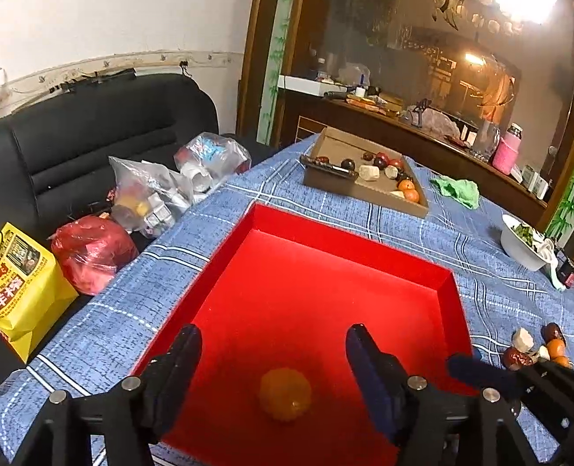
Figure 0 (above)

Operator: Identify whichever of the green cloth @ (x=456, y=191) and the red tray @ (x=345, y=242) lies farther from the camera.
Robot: The green cloth is more distant.
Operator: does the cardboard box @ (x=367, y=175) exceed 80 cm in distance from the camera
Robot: no
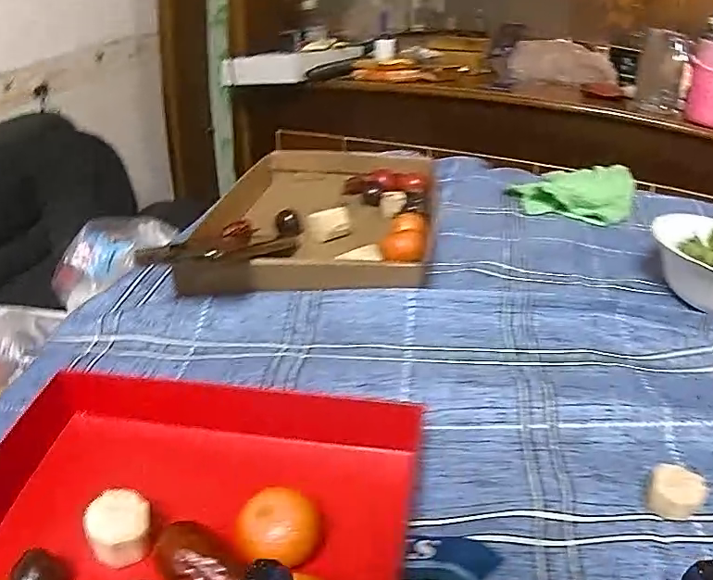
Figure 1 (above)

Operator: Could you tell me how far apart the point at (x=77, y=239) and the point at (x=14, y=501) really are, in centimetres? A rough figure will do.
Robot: It's about 78 cm.
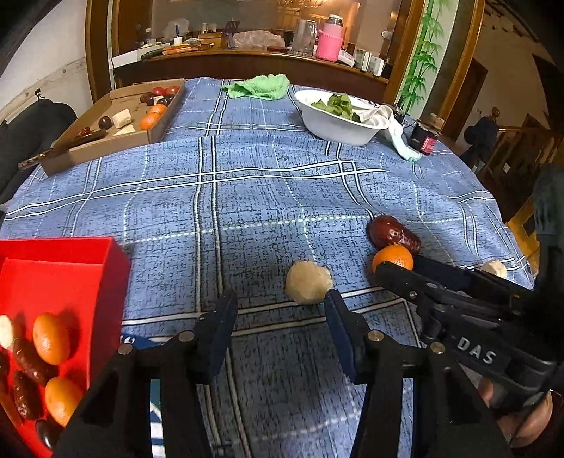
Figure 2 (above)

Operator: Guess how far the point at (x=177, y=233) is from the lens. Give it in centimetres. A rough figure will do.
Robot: Its depth is about 16 cm.
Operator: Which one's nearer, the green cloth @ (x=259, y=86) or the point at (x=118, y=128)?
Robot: Going with the point at (x=118, y=128).
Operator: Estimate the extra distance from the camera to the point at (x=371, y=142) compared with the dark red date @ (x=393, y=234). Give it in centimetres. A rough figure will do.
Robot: It's 15 cm deeper.
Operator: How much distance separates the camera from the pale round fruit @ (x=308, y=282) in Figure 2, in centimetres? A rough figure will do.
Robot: Approximately 13 cm.
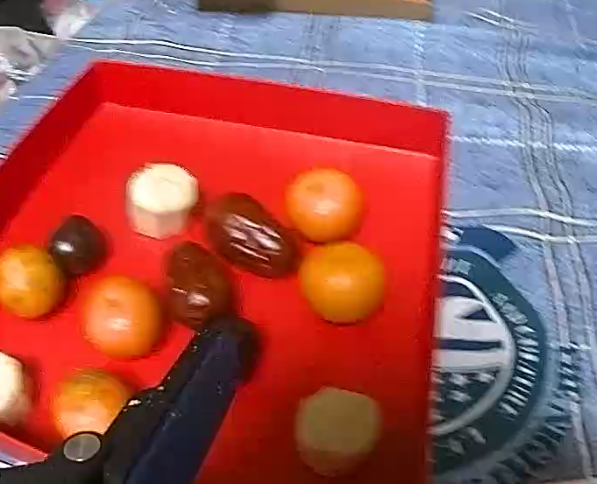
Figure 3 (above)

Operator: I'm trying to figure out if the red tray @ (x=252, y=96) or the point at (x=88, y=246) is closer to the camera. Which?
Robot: The point at (x=88, y=246) is in front.
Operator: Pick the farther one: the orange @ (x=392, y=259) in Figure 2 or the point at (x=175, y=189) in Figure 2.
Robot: Looks like the point at (x=175, y=189) in Figure 2.
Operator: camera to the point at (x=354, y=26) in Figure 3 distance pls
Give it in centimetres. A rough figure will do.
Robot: About 41 cm from the camera.
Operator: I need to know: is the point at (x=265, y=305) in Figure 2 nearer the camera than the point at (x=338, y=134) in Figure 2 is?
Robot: yes
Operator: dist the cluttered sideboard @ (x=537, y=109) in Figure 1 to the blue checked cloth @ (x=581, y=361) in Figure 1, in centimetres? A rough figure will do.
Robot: Around 65 cm, point to point.
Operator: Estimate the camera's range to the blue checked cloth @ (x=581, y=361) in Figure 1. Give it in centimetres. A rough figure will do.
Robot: Maybe 35 cm.
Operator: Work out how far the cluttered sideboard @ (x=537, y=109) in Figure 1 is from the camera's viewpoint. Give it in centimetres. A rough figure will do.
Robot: 88 cm from the camera.
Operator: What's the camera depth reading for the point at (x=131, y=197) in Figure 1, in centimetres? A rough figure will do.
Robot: Approximately 134 cm.
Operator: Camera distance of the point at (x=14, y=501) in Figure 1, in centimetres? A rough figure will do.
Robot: It's about 27 cm away.
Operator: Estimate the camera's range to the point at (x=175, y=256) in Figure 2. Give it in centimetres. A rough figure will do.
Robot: The camera is 15 cm from the point at (x=175, y=256) in Figure 2.
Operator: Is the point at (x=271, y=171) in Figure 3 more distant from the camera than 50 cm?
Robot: no
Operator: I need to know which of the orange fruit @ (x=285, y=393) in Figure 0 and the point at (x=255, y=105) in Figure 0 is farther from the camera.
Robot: The point at (x=255, y=105) in Figure 0, I'd say.
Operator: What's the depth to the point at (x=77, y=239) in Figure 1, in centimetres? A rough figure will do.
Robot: Its depth is about 95 cm.
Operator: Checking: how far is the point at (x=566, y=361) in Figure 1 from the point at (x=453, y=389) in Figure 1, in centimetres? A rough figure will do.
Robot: Looks like 9 cm.
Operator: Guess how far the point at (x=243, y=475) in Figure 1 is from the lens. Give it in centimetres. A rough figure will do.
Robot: The point at (x=243, y=475) in Figure 1 sits about 28 cm away.
